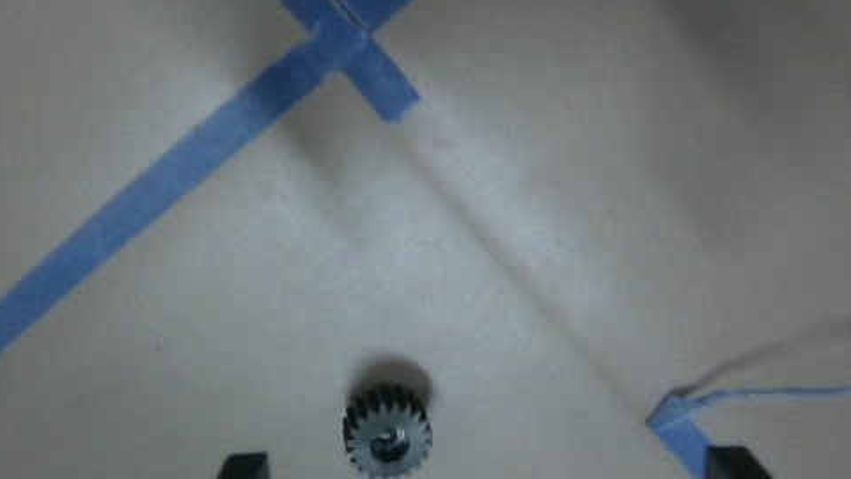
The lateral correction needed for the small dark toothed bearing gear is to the left.
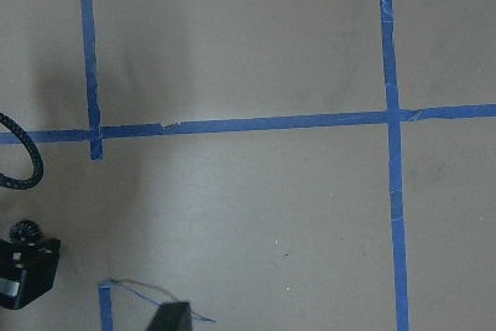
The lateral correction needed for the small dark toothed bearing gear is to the left.
